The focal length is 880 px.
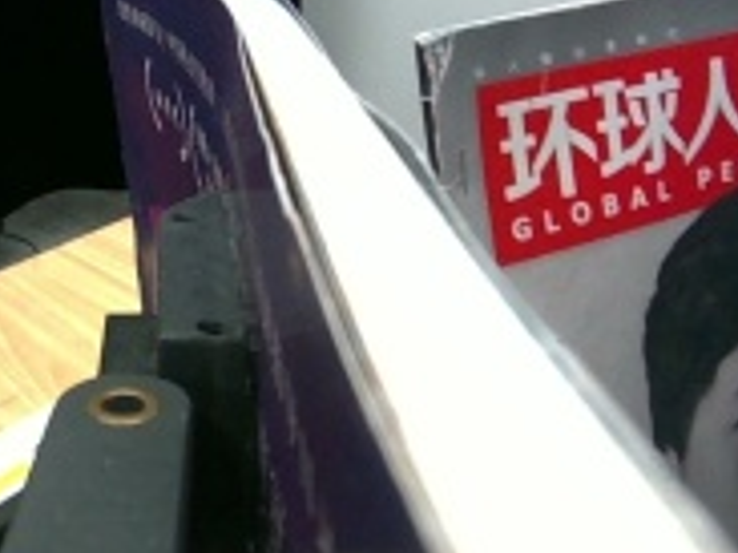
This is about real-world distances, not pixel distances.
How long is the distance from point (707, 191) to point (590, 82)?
0.055m

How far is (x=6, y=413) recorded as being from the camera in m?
0.499

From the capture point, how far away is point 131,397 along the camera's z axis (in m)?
0.074

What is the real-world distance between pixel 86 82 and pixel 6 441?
1443 mm

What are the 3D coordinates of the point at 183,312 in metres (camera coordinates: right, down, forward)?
(-0.019, 0.004, 0.089)

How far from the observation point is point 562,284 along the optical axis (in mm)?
255

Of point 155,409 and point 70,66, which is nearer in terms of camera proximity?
point 155,409

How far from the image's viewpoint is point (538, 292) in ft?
0.823

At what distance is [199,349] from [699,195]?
22.3 centimetres

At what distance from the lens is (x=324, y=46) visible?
190.5 cm

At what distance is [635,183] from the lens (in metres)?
0.263

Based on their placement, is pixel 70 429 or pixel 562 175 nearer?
pixel 70 429

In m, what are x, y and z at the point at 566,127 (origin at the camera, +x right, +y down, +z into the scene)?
(0.051, -0.040, 0.248)

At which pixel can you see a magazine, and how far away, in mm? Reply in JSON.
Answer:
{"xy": [723, 228], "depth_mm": 286}

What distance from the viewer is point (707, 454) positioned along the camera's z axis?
30.2cm

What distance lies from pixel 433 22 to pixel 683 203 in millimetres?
1535

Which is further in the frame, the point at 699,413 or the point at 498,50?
the point at 699,413

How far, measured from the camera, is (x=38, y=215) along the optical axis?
6.266 feet
